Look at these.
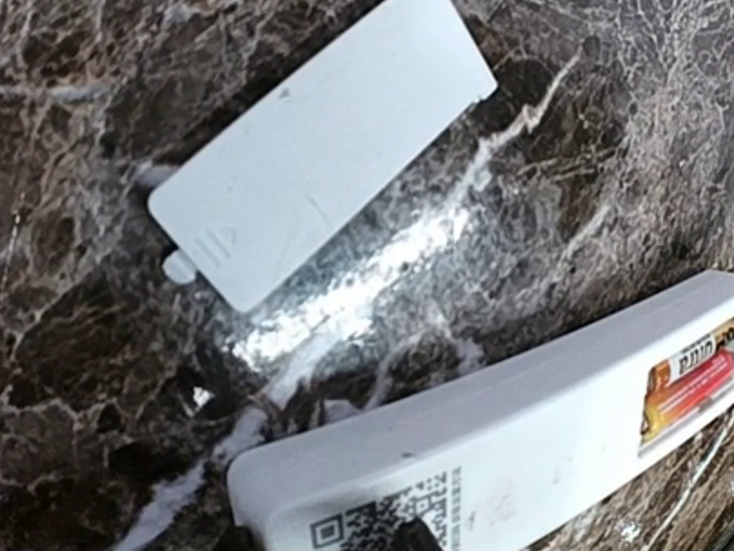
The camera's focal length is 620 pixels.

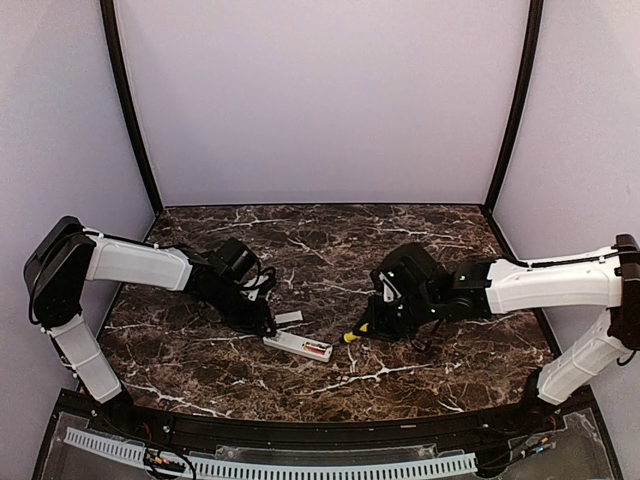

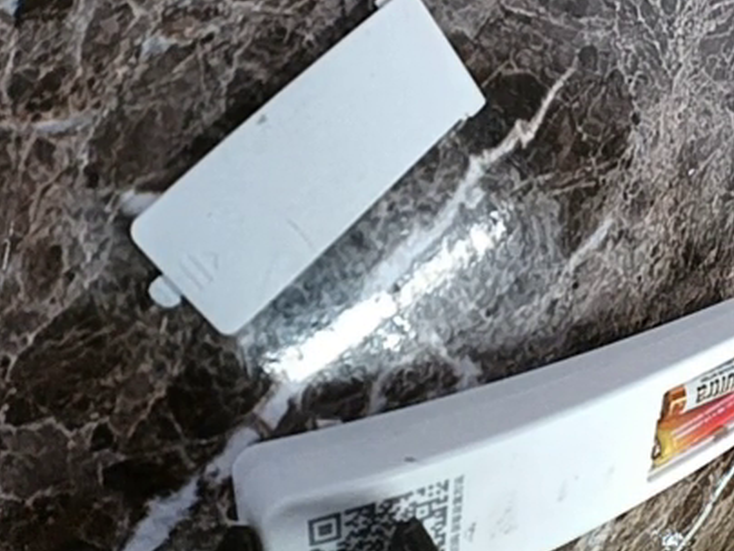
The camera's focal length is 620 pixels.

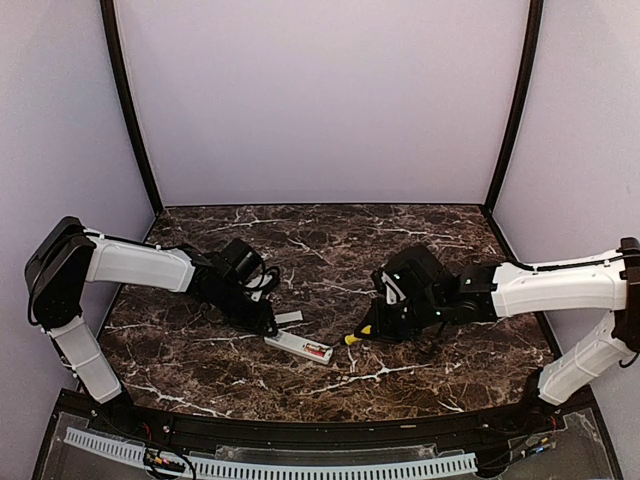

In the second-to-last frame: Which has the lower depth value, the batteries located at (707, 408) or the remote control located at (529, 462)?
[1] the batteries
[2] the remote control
2
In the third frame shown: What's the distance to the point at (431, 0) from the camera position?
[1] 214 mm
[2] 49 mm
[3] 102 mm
3
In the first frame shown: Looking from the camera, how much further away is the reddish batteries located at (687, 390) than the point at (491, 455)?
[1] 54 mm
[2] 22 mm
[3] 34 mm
3
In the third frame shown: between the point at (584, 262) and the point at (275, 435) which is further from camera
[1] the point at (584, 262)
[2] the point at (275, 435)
1
